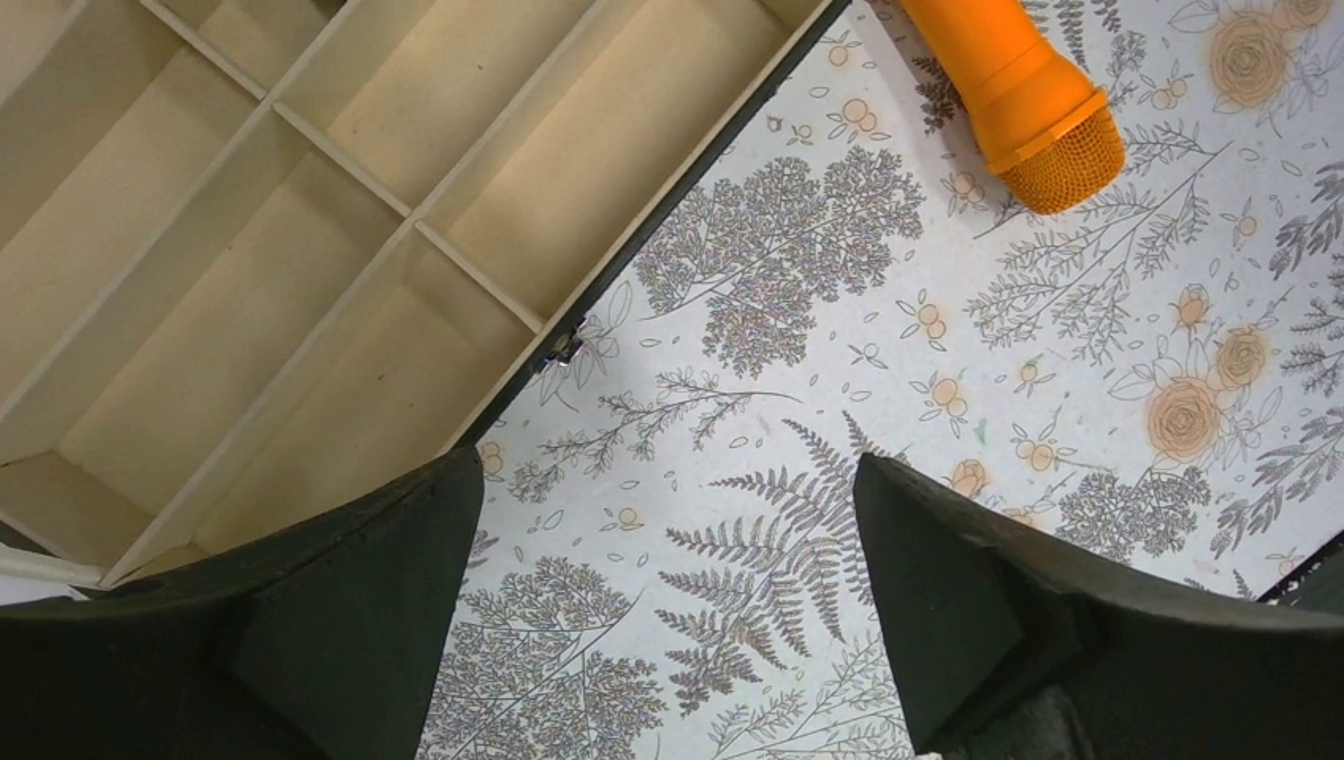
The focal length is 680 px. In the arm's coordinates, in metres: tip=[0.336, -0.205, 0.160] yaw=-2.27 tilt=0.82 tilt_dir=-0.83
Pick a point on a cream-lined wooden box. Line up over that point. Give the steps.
Cream-lined wooden box: pixel (333, 190)
Spot straight below the gripper: (622, 410)
Offset right in the picture ≈ -0.114 m
Offset up in the picture ≈ 0.089 m
Picture right, in the arm's axes = (cos(yaw), sin(yaw)) = (cos(-2.27), sin(-2.27)) = (-0.644, -0.765)
Picture up, in the arm's axes = (-sin(yaw), cos(yaw)) = (0.765, -0.644)
Move = offset right × picture right + offset up × picture up = -0.114 × (-0.644, -0.765) + 0.089 × (0.765, -0.644) = (0.142, 0.030) m
Target = tip + move = (0.336, -0.205) + (0.142, 0.030) = (0.478, -0.175) m
Distance to move = √(0.142² + 0.030²) = 0.145 m
Lined up before the move (within 0.02 m)? 0.145 ≥ 0.02, so no
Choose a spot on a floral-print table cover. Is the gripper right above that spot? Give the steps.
Floral-print table cover: pixel (1084, 357)
Spot straight below the gripper: (622, 410)
Offset right in the picture ≈ 0.220 m
Offset up in the picture ≈ 0.024 m
Picture right, in the arm's axes = (cos(yaw), sin(yaw)) = (cos(-2.27), sin(-2.27)) = (-0.644, -0.765)
Picture up, in the arm's axes = (-sin(yaw), cos(yaw)) = (0.765, -0.644)
Move = offset right × picture right + offset up × picture up = 0.220 × (-0.644, -0.765) + 0.024 × (0.765, -0.644) = (-0.123, -0.184) m
Target = tip + move = (0.336, -0.205) + (-0.123, -0.184) = (0.213, -0.389) m
Distance to move = √((-0.123)² + (-0.184)²) = 0.221 m
Lined up (within 0.02 m)? 0.221 ≥ 0.02, so no
